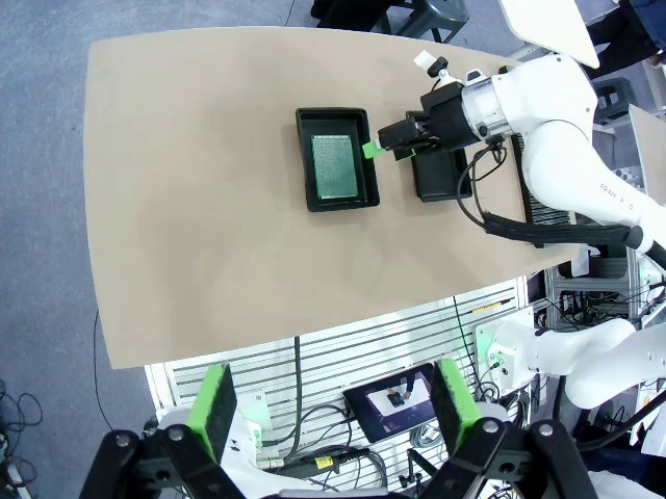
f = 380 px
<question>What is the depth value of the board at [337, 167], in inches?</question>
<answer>Approximately 27.0 inches</answer>
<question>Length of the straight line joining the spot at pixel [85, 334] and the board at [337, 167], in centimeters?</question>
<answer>Approximately 120.9 centimeters</answer>
